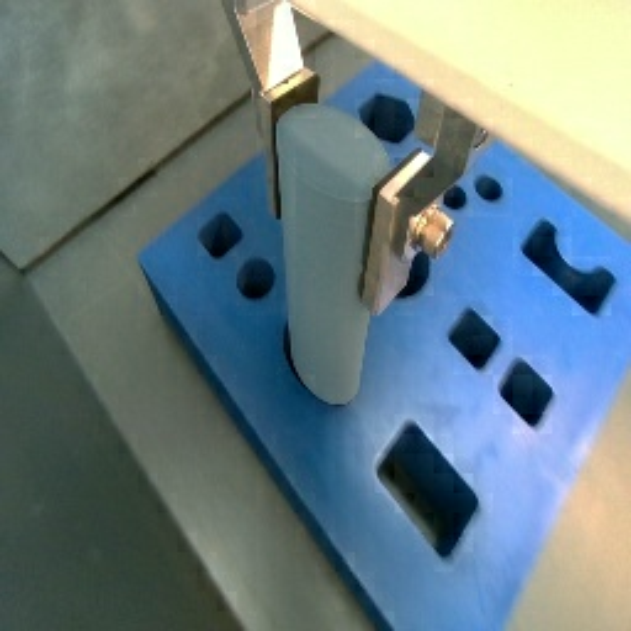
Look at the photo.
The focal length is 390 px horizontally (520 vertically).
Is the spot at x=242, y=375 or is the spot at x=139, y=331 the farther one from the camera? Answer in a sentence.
Between the spot at x=242, y=375 and the spot at x=139, y=331, the object deeper in the scene is the spot at x=139, y=331.
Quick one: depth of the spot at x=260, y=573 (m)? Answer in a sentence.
The estimated depth of the spot at x=260, y=573 from the camera is 0.21 m.
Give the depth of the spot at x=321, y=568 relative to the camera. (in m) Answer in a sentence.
The spot at x=321, y=568 appears at a camera distance of 0.21 m.
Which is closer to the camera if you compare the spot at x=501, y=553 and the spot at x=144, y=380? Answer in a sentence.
From the camera's viewpoint, the closer of the spot at x=501, y=553 and the spot at x=144, y=380 is the spot at x=501, y=553.
